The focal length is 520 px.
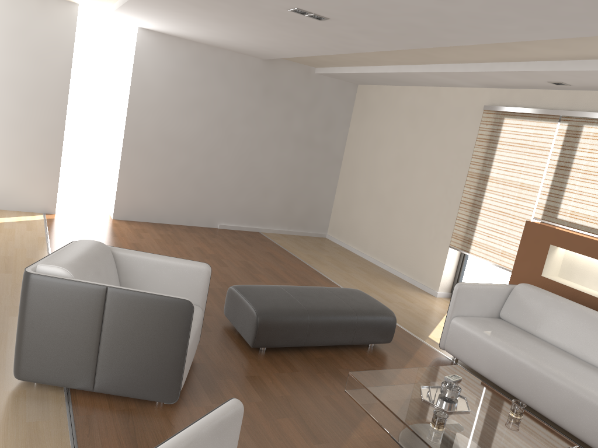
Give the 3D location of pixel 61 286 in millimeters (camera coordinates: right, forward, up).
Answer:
(-1233, 2690, -326)

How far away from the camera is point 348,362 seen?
3.94 meters

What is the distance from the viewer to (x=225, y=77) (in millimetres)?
7182

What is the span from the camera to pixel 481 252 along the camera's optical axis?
18.8 ft

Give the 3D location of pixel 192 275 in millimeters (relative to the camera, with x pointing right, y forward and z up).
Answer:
(-706, 3430, -338)

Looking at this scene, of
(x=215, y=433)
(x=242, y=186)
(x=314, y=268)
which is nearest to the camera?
(x=215, y=433)

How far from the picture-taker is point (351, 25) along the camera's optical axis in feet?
13.3

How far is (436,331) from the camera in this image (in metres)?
5.05

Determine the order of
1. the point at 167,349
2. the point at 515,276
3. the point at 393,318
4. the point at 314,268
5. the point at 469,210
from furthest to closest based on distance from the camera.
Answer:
the point at 314,268
the point at 469,210
the point at 515,276
the point at 393,318
the point at 167,349

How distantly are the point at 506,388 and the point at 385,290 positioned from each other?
239cm

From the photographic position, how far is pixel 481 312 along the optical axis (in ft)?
14.8

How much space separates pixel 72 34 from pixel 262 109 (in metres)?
2.64

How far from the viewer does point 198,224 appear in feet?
24.7

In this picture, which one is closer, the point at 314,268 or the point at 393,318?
the point at 393,318

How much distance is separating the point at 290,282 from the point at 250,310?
1943 millimetres

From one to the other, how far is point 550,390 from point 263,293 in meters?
2.15

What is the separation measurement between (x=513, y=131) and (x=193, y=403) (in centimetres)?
433

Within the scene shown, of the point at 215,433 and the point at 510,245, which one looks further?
the point at 510,245

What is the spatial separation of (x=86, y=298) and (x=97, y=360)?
0.35 metres

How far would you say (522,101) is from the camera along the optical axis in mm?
5453

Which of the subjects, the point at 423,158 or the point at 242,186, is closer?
the point at 423,158

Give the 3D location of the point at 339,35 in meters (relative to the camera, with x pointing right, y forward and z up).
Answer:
(0.36, 4.57, 1.66)

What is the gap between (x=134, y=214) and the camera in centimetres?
708
